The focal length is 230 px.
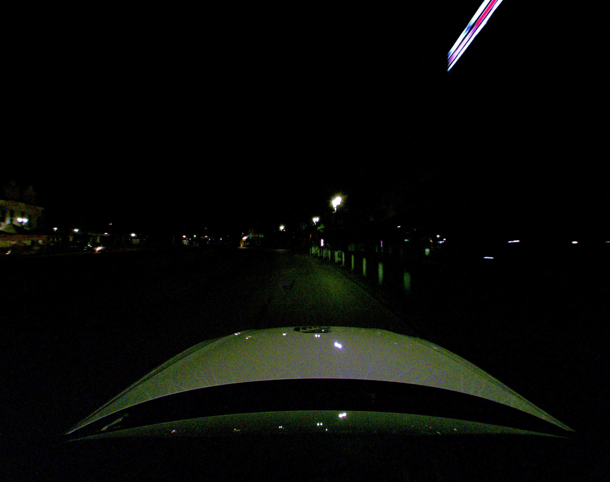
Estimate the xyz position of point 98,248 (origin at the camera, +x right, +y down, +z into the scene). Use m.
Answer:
(-46.19, 1.97, 49.92)

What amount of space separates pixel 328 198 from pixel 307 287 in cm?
2673

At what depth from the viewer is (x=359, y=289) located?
730 centimetres

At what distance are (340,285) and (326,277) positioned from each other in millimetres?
1987

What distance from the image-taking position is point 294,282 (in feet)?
28.9

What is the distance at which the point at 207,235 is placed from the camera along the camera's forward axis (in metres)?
66.2

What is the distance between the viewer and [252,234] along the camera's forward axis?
71.0 m

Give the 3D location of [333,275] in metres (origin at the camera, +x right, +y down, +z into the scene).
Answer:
(1.09, 1.63, 10.46)

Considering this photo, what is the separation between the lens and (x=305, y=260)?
1874 cm

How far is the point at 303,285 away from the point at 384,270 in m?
5.07

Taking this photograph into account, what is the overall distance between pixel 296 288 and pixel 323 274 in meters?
3.35

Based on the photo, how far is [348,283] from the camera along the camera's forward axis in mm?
8563

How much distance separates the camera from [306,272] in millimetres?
11531

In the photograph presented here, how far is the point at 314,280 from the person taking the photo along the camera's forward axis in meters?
9.27

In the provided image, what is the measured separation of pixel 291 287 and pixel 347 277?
3055mm

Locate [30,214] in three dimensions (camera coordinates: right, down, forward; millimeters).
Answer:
(-44680, -3923, 36505)

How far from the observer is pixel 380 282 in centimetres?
759
